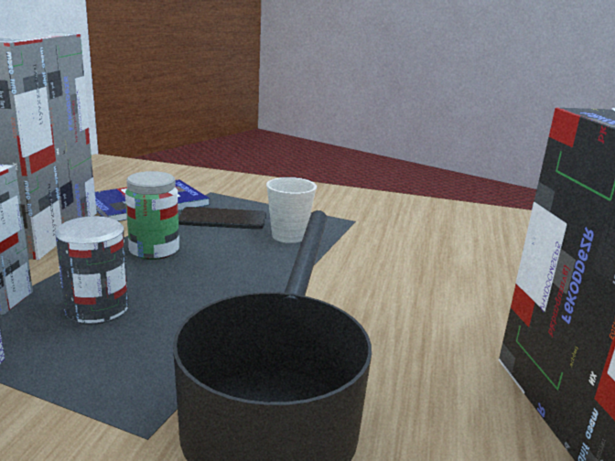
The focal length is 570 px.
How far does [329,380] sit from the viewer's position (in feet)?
1.897

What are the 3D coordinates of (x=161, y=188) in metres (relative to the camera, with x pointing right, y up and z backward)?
(-0.204, 0.058, -0.796)

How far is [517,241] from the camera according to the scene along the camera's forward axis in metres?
0.988

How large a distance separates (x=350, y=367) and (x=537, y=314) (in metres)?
0.196

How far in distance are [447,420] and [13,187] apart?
54.4 centimetres

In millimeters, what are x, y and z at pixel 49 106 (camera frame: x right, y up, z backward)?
(-364, 175, -806)

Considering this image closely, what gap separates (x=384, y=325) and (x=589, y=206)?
0.295 m

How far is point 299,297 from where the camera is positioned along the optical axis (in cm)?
56.8

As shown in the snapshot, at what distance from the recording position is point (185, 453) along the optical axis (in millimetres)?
486

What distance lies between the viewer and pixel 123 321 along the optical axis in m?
0.678

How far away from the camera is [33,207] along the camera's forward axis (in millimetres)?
787

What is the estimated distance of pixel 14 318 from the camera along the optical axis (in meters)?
0.669

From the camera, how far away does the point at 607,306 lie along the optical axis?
470mm

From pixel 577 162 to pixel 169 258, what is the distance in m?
0.563

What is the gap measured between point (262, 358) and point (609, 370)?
32.0 centimetres

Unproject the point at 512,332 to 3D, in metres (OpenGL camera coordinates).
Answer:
(0.222, -0.111, -0.621)

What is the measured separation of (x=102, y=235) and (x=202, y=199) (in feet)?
1.365

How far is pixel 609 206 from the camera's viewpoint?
1.535ft
